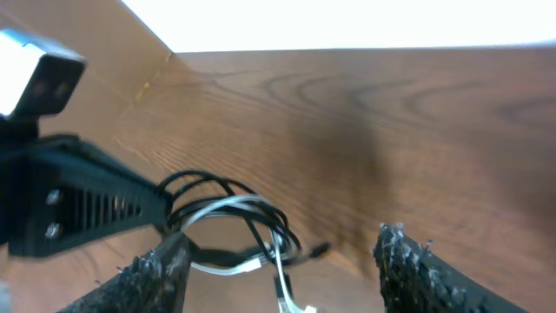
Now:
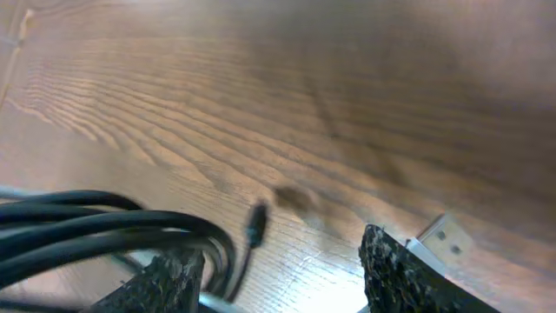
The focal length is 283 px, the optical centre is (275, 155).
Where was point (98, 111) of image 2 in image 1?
[188, 162]
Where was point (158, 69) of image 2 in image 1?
[236, 147]
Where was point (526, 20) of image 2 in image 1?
[419, 172]
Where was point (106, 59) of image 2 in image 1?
[201, 131]
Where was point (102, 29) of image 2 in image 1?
[201, 112]
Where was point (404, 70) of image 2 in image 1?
[368, 181]
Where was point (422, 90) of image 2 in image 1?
[374, 193]
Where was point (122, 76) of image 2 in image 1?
[210, 145]
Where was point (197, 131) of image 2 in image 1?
[255, 189]
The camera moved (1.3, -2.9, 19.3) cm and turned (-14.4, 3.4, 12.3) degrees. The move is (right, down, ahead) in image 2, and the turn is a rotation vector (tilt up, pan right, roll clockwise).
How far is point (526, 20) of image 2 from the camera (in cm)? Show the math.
Same point in image 1: (419, 172)
Lens distortion: small
With the camera's turn undone = (419, 172) rotated by (14.4, -3.4, -12.3) degrees = (395, 72)
Shift in x = 395 - 526 = -131 px
Pixels from centre = 395 - 275 = 120 px
Depth = (focal length * move right - pixels from centre * move ahead) / shift = (283 * 1.3 - 120 * 19.3) / (-131) = (367.9 - 2316) / (-131) = -1948.1 / (-131) = 14.9 cm
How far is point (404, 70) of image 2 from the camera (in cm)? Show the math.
Same point in image 1: (368, 181)
Lens distortion: small
With the camera's turn undone = (368, 181) rotated by (14.4, -3.4, -12.3) degrees = (347, 91)
Shift in x = 347 - 404 = -57 px
Pixels from centre = 347 - 275 = 72 px
Depth = (focal length * move right - pixels from centre * move ahead) / shift = (283 * 1.3 - 72 * 19.3) / (-57) = (367.9 - 1389.6) / (-57) = -1021.7 / (-57) = 17.9 cm
